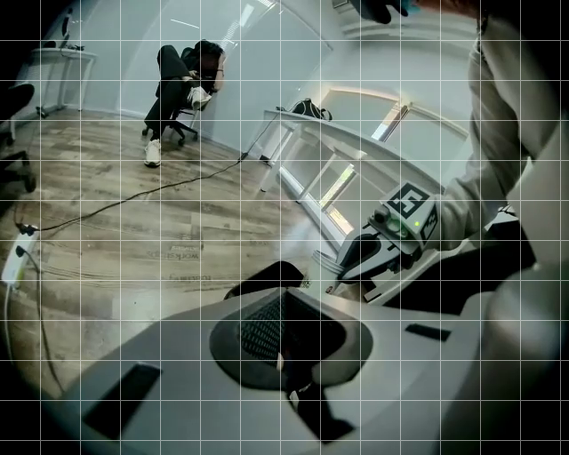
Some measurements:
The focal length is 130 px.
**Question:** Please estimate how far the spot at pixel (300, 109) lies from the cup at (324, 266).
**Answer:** Straight line: 1.72 metres.

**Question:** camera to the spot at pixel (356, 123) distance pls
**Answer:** I'd say 1.29 metres.

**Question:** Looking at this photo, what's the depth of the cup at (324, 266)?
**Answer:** It's about 0.21 metres away.

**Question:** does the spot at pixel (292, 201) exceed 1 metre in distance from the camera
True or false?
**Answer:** true

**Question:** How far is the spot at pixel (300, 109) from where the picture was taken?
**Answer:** Somewhere near 1.25 metres.

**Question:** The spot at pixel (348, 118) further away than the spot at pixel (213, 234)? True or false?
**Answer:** true

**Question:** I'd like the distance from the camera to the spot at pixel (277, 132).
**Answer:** Estimated at 1.99 metres.

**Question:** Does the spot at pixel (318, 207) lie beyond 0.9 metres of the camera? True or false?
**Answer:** true

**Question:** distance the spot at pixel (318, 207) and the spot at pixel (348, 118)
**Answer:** Around 1.25 metres.

